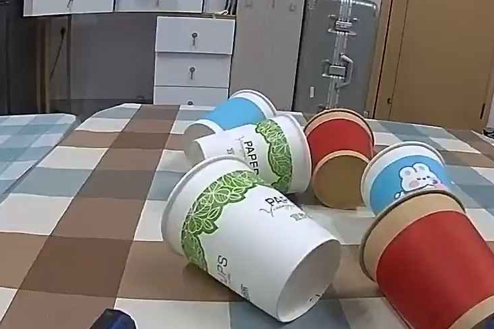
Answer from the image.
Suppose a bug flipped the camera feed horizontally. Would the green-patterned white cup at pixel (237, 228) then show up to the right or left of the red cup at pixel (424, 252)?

right

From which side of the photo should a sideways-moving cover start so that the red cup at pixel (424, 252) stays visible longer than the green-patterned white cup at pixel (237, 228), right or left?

left

